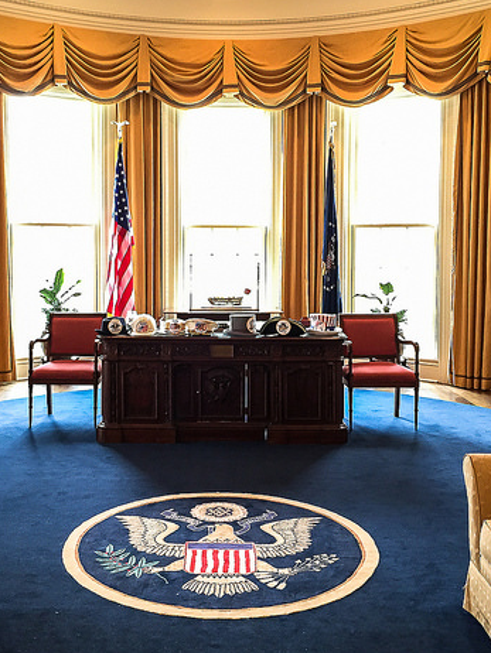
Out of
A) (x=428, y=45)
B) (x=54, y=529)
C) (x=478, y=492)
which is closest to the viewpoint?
(x=478, y=492)

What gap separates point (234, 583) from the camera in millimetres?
3289

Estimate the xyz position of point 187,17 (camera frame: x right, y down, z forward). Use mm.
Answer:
(-645, -3448, 8098)

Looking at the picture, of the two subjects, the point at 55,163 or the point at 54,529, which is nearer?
the point at 54,529

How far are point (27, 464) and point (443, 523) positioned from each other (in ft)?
8.83

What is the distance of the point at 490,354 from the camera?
7614mm

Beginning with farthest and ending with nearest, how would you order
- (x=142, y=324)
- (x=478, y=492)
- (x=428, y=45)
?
(x=428, y=45)
(x=142, y=324)
(x=478, y=492)

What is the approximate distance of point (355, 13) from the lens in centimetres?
793

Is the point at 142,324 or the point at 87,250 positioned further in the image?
the point at 87,250

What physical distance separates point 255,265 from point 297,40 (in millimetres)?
2531

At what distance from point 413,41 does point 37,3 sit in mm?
3947

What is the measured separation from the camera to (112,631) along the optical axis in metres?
2.84

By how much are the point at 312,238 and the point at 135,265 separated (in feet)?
6.50

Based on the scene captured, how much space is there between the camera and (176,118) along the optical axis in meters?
8.28

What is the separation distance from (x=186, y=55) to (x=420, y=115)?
266cm

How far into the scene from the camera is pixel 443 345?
8099 millimetres

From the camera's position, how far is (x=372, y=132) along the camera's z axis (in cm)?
827

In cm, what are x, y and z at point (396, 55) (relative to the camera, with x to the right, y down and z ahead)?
(157, -281, 763)

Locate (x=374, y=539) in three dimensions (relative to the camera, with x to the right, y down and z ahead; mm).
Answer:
(637, 1054, 3776)

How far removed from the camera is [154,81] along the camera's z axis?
26.0 ft

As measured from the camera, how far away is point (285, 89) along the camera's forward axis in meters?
7.99

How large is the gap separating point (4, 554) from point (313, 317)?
9.99ft

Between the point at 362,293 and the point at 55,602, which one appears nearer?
the point at 55,602
